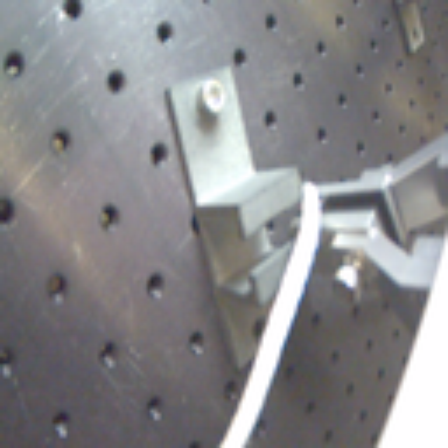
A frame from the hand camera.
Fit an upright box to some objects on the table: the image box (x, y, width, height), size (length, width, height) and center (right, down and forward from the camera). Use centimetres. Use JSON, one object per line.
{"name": "silver metal bracket", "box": [168, 70, 133, 298], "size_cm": [8.4, 2.8, 2.8], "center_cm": [0.9, -0.1, 13.1]}

